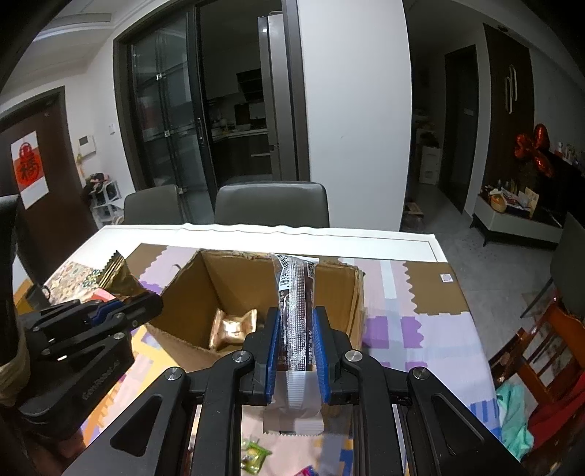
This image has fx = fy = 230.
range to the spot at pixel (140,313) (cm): 12.9
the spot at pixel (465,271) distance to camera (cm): 141.1
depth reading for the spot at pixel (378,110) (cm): 98.9
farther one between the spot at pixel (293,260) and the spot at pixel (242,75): spot at pixel (242,75)
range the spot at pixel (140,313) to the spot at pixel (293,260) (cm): 11.6
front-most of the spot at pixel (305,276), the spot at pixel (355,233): spot at pixel (305,276)
